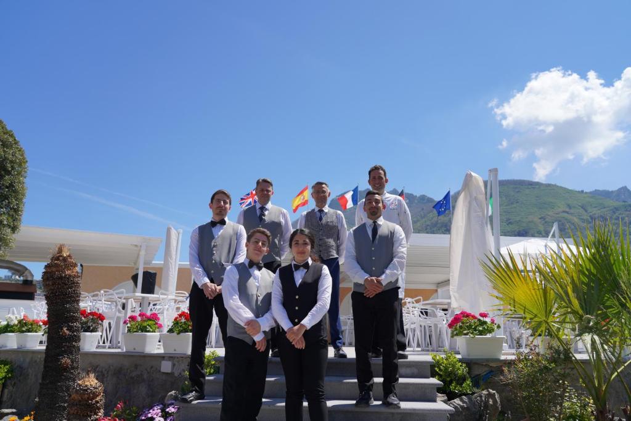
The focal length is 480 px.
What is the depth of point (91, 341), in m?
6.574
